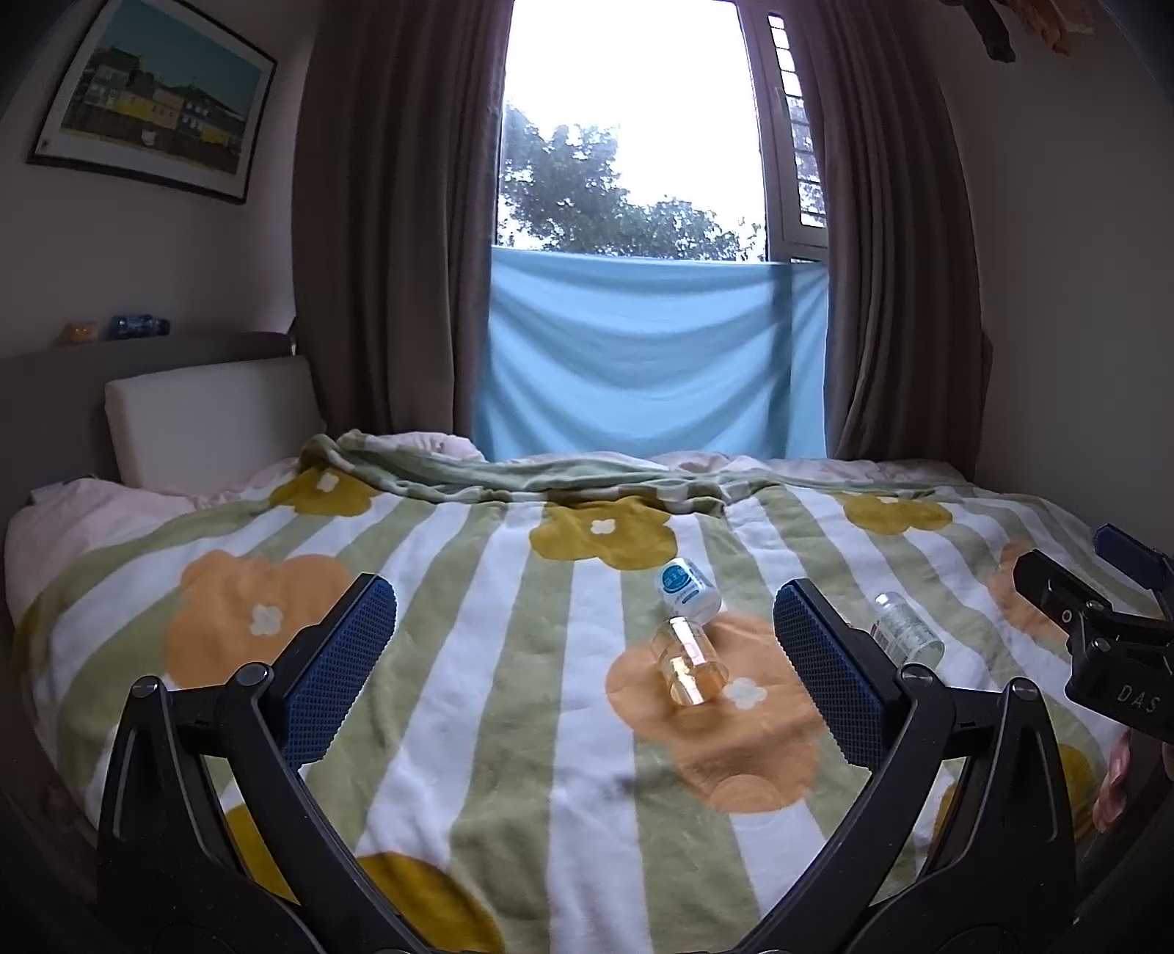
1. In the camera's frame, with x right, y down, z forward, what is the (x, y, z) position of the white bottle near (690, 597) in centimeters?
12.1, 17.2, 49.9
